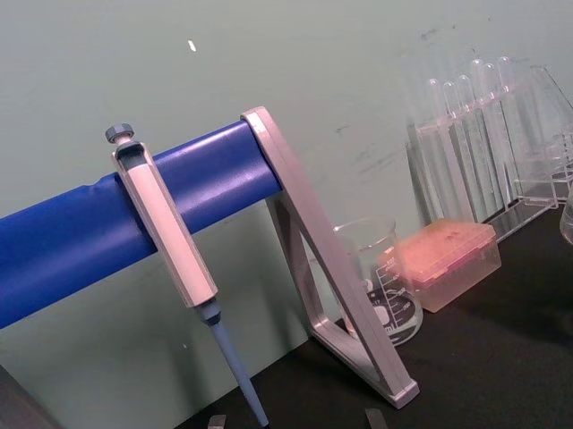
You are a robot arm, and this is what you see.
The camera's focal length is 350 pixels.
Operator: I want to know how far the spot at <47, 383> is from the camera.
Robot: 38.9 cm
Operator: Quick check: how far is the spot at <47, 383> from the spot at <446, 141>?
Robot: 63.9 cm
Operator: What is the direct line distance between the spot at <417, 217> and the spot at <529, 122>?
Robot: 27.1 cm
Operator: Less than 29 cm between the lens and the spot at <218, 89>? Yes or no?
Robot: no
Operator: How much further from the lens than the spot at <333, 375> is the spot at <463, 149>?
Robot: 15.3 cm
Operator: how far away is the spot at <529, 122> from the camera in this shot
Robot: 61.7 cm
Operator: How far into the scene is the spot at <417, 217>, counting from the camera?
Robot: 58.4 cm
